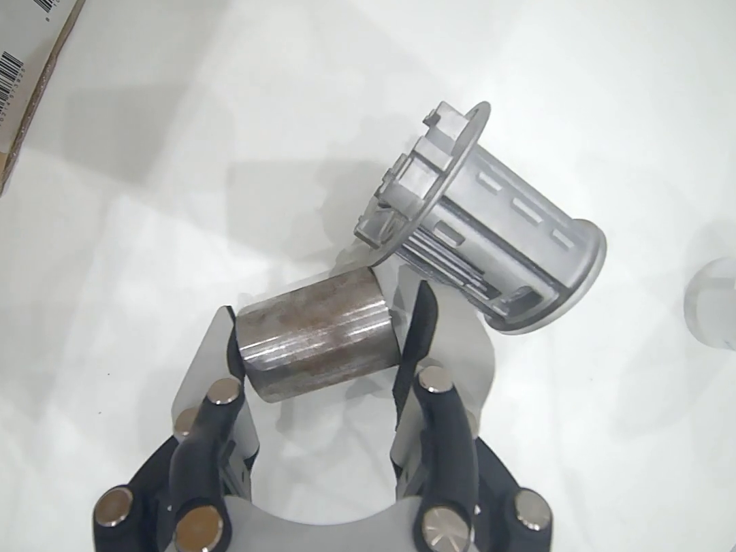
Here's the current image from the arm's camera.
The breadth of the short steel cylinder @ x=317, y=342 is about 1.9 inches.
